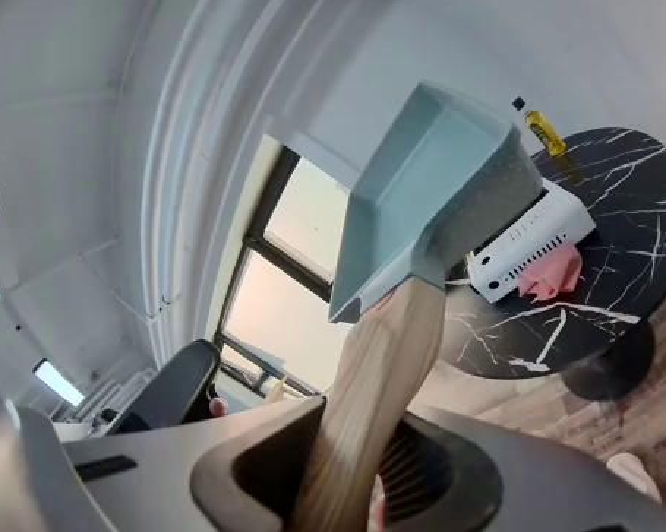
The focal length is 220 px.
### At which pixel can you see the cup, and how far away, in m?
I can't spot any cup.

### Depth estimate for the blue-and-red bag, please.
I don't see any blue-and-red bag in this image.

### Give the pixel coordinates of the pink cloth.
556,275

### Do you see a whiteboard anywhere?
no

